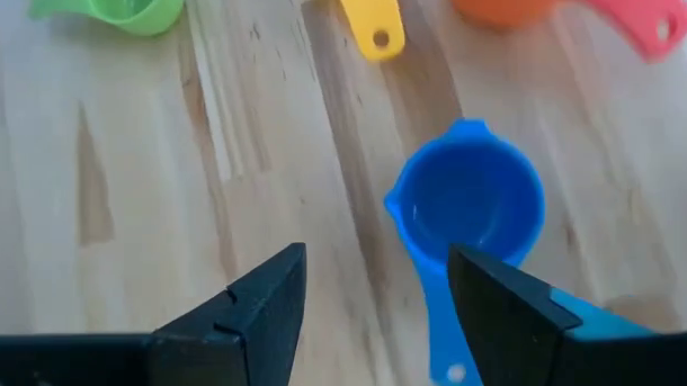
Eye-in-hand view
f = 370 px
What's the distance to the cup near (x=474, y=211) from the camera position?
A: 11.0 cm B: 5.2 cm C: 23.0 cm
C
Determine the distance from the cup near (x=474, y=211) to the point at (x=522, y=242).
A: 4.6 cm B: 2.2 cm
A
If I drew a straight line from the point at (x=172, y=276) to the point at (x=183, y=84), how long would it be?
A: 23.0 cm B: 9.0 cm C: 14.4 cm
C
The point at (x=522, y=242) is how far from the camera?
A: 9.0 cm B: 2.1 cm C: 4.3 cm D: 18.7 cm
D
Tell me how far into the scene the point at (x=312, y=110) sits, measured from the camera.
A: 12.0 cm B: 25.9 cm C: 5.5 cm
B
